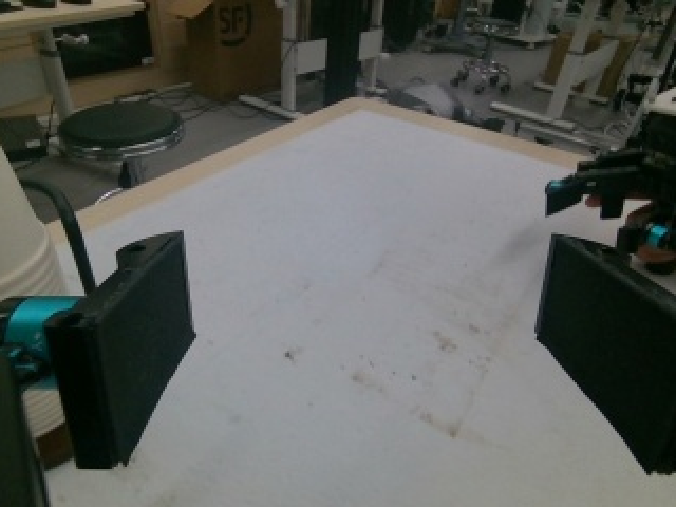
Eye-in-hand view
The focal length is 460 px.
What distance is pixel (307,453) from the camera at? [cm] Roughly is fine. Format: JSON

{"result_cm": 26}

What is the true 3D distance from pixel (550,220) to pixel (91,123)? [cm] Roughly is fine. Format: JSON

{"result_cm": 114}

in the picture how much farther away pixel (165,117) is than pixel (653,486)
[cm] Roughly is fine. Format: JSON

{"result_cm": 97}

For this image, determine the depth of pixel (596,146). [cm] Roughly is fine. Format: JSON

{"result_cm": 229}

